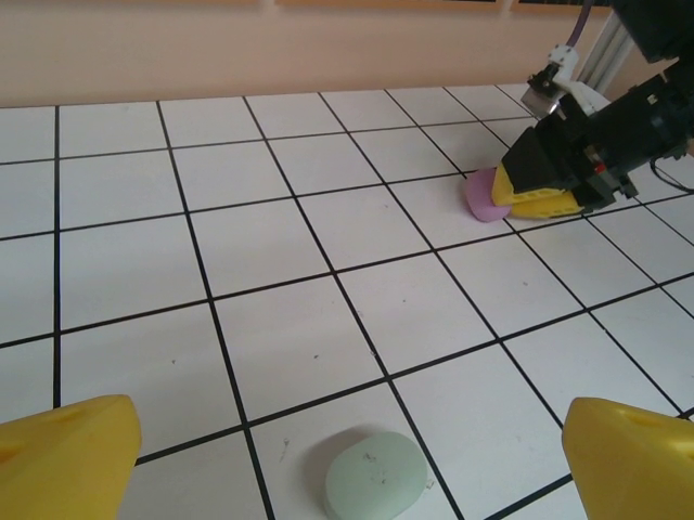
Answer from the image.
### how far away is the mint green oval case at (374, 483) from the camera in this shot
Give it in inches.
8.8

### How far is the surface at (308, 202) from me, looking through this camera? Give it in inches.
16.1

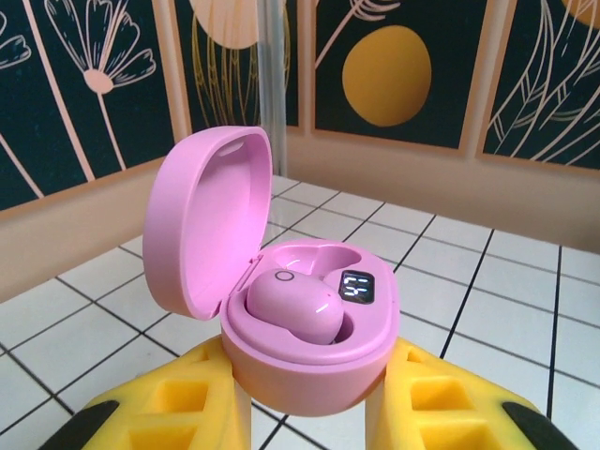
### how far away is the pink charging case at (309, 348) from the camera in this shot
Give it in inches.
2.7

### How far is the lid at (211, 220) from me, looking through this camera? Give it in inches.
3.8

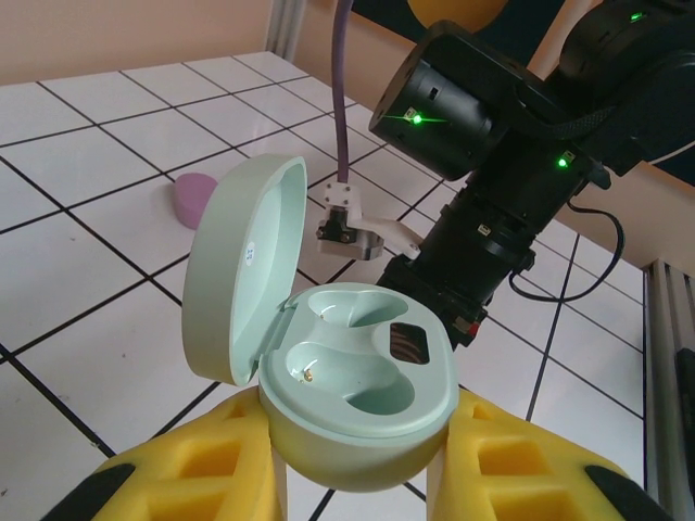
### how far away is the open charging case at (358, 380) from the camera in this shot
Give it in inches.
3.4

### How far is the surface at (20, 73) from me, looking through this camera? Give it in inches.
18.2

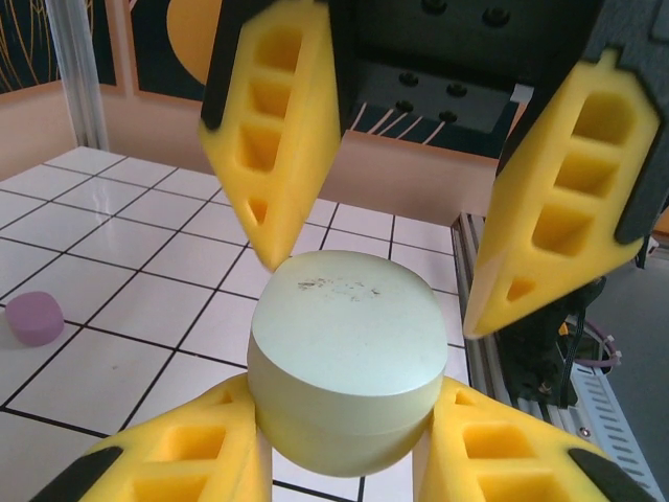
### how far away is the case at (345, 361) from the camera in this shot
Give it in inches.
2.8

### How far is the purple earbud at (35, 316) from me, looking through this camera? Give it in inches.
15.3

